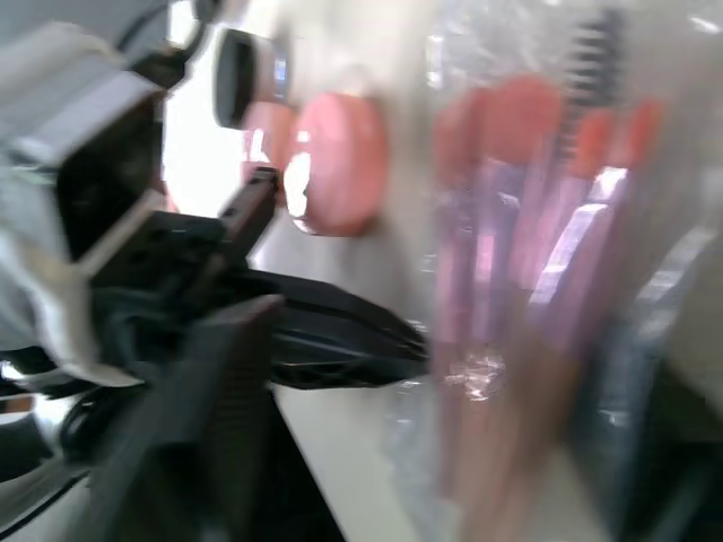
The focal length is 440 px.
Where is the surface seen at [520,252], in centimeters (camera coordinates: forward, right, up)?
(9.7, 3.4, 0.3)

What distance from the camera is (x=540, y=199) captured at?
9.3cm

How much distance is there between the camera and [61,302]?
0.358ft

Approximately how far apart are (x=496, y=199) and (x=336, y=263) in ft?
0.32

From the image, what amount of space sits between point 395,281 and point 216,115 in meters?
0.17

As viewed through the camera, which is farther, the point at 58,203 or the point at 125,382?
the point at 125,382

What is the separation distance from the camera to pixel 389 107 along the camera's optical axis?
0.15 metres

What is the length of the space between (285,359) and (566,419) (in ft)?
0.24

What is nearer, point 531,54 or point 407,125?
point 531,54

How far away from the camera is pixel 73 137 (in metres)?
0.09

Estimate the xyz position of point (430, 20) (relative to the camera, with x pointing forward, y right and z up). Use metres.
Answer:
(0.131, 0.020, 0.073)

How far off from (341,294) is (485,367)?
2.01 inches

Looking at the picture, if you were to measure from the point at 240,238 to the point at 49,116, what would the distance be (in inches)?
2.63

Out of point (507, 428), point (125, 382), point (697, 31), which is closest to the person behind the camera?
point (697, 31)

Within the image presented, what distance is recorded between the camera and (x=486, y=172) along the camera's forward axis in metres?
0.11

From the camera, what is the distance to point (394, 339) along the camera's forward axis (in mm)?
126

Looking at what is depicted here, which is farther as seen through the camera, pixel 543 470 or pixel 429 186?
pixel 429 186

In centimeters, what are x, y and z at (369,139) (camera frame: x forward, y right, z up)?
(14.9, 0.2, 4.3)

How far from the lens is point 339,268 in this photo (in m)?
0.19

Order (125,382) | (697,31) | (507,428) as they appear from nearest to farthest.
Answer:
(697,31) → (507,428) → (125,382)

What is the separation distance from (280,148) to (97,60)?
122 millimetres

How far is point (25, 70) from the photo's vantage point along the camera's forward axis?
0.09 meters

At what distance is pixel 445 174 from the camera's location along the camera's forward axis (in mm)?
119
